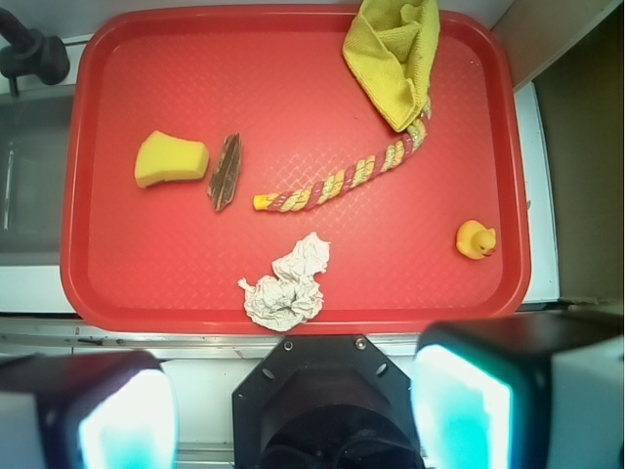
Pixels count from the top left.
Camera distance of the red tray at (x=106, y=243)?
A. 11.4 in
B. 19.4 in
A
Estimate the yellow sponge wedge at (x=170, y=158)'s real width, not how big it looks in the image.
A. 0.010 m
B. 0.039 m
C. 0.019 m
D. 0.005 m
B
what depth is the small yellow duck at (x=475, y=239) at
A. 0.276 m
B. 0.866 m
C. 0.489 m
A
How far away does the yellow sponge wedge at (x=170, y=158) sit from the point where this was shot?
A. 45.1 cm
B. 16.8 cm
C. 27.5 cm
C
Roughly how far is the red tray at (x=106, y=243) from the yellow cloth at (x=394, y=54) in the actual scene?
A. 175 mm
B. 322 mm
B
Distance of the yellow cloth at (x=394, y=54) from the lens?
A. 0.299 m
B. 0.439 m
A
